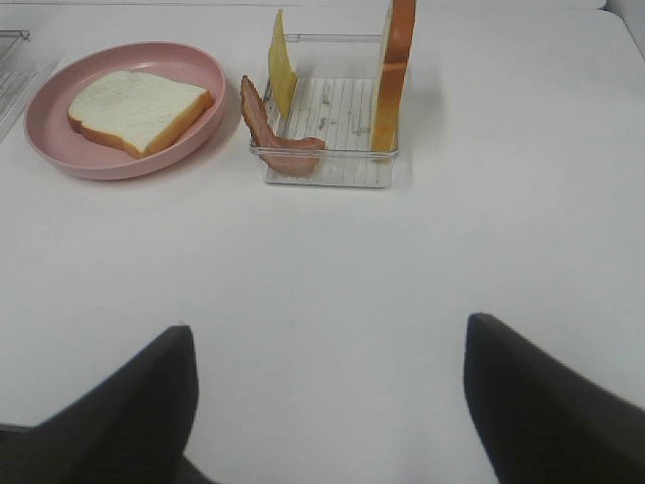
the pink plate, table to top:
1.2 in
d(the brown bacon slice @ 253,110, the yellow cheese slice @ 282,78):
4.4 in
